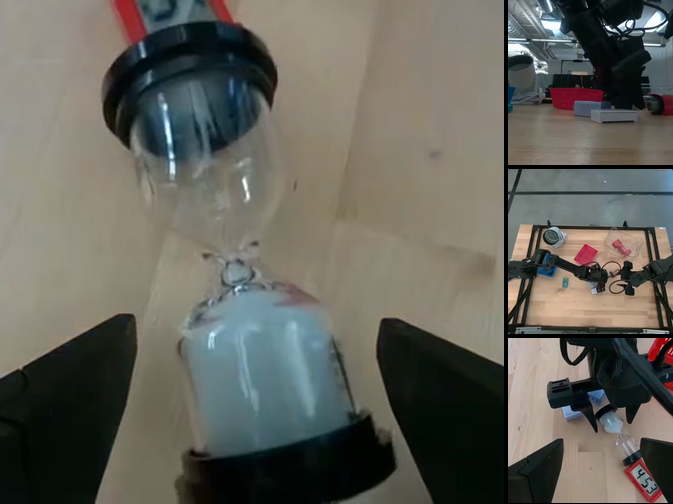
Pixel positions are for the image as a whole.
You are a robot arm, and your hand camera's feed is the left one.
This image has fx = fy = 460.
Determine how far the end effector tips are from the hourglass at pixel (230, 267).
0.7 inches

